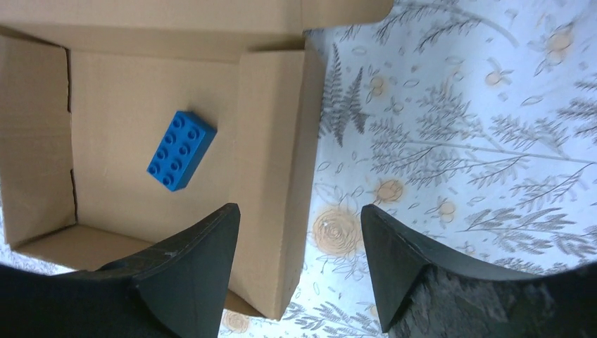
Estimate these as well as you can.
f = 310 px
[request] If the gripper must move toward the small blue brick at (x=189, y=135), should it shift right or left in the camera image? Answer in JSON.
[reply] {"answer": "left"}
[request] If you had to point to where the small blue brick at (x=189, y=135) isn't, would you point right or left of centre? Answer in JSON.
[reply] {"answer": "right"}
